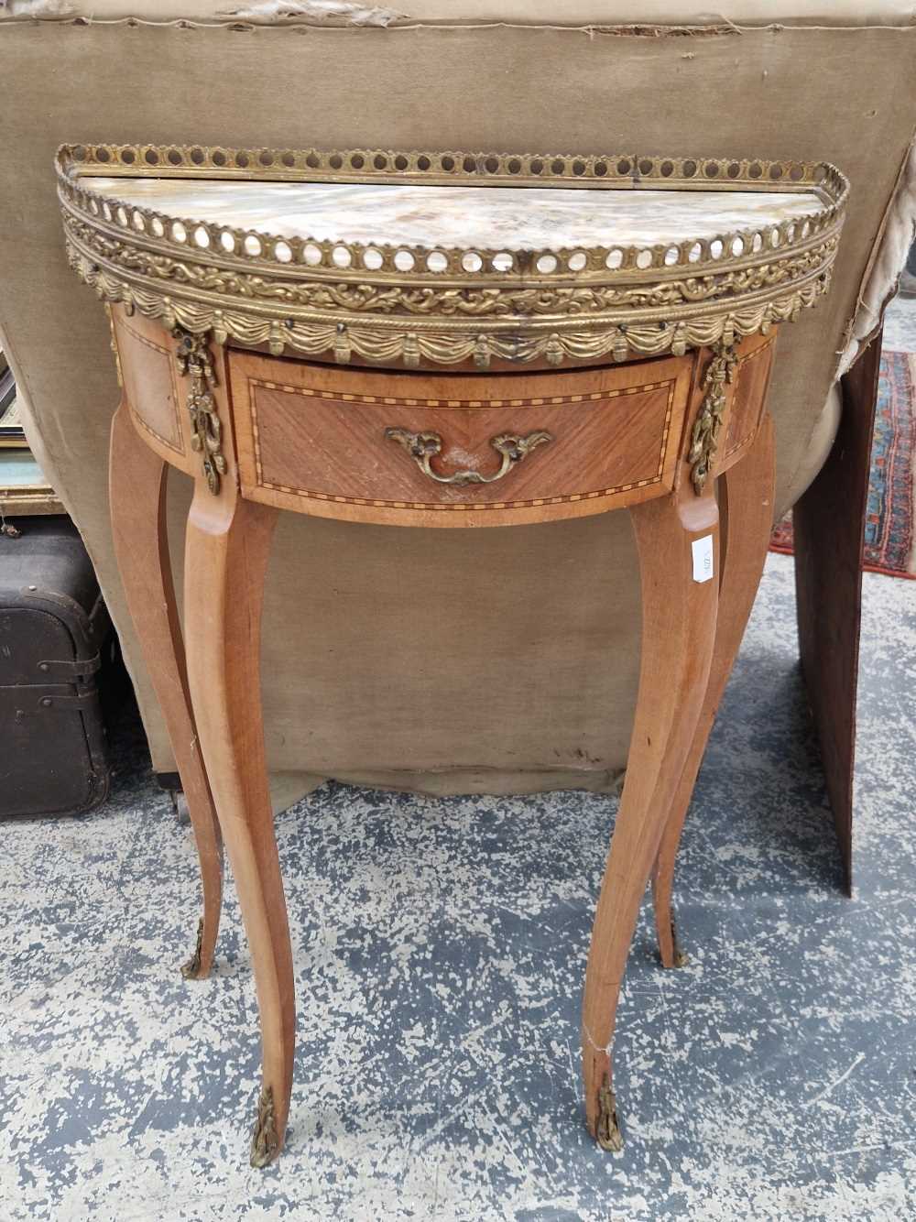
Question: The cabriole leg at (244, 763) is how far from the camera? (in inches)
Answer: 39.0in

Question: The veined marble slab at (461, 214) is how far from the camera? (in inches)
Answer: 36.5in

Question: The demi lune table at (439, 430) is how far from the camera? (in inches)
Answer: 33.0in

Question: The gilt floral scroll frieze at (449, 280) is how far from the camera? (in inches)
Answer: 30.8in

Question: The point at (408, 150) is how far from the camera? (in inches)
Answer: 41.7in

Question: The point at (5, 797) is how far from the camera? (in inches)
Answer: 56.9in

